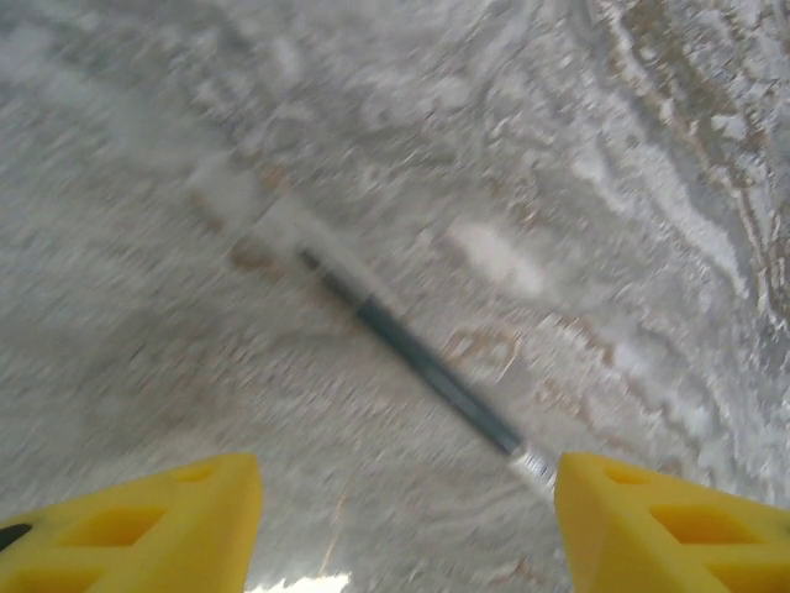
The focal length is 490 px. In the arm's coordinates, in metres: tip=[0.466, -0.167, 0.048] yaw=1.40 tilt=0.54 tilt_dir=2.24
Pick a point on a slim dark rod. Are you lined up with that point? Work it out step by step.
Slim dark rod: pixel (406, 357)
Spot straight below the gripper: (363, 433)
Error right in the picture ≈ 0.011 m
Error up in the picture ≈ 0.018 m
Picture right, in the arm's axes = (cos(yaw), sin(yaw)) = (cos(1.40), sin(1.40)) = (0.170, 0.985)
Picture up, in the arm's axes = (-sin(yaw), cos(yaw)) = (-0.985, 0.170)
Move = error right * picture right + error up * picture up = 0.011 * (0.170, 0.985) + 0.018 * (-0.985, 0.170) = (-0.016, 0.014) m
Target = tip + move = (0.466, -0.167) + (-0.016, 0.014) = (0.450, -0.153) m
Distance to move = sqrt((-0.016)^2 + 0.014^2) = 0.021 m
Lined up (within 0.02 m)? 0.021 >= 0.02, so no
